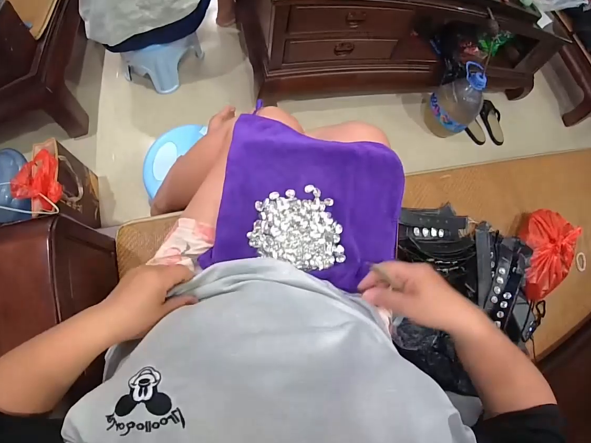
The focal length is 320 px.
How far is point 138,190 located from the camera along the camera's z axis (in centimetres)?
105.4

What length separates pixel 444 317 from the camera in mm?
325

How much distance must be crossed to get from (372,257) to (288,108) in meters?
0.891

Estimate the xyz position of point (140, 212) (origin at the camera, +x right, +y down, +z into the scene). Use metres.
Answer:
(-0.547, -0.028, 1.048)

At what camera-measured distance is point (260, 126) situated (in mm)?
444

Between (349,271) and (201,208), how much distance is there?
225 millimetres

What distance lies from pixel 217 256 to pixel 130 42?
33.94 inches

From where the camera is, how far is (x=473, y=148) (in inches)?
48.18

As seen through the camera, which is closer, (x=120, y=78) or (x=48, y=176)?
(x=48, y=176)

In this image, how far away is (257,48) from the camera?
981 mm

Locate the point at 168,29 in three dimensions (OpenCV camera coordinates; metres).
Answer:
(-0.392, -0.604, 0.828)

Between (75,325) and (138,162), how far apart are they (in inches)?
37.11

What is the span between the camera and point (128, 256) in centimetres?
56.8

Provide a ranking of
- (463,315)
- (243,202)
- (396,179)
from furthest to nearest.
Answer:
(396,179) → (243,202) → (463,315)

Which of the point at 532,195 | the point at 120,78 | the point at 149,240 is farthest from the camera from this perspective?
the point at 120,78

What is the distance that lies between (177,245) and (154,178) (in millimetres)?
473

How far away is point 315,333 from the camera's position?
1.013ft

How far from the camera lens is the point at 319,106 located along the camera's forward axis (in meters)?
1.229

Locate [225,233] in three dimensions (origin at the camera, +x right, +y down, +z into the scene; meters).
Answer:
(-0.091, 0.015, 0.411)

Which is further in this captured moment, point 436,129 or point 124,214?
point 436,129

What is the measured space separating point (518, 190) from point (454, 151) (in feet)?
1.660

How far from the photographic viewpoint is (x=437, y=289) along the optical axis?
339mm
